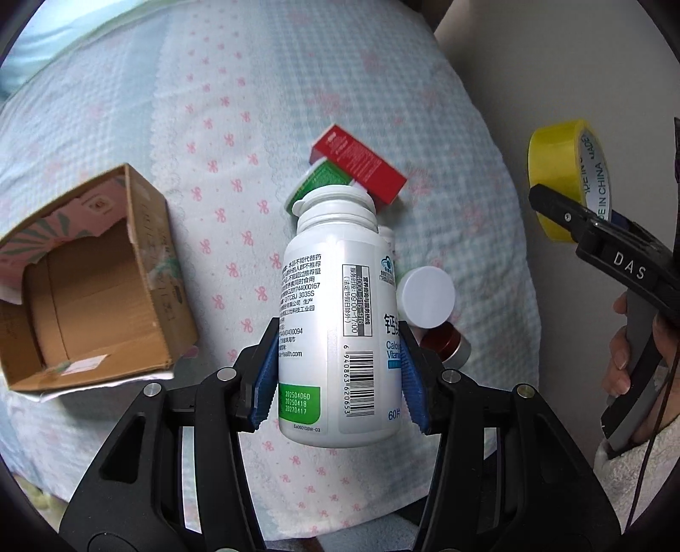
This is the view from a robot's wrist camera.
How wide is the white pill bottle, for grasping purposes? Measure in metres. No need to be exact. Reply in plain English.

The estimated width of the white pill bottle is 0.05 m.

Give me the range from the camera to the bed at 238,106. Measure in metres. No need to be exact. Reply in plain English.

The camera's distance to the bed comes out to 0.29 m.

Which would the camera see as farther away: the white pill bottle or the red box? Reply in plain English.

From the camera's viewpoint, the farther of the white pill bottle and the red box is the red box.

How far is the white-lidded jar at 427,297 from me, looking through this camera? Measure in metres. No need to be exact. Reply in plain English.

The white-lidded jar at 427,297 has a depth from the camera of 0.30 m.

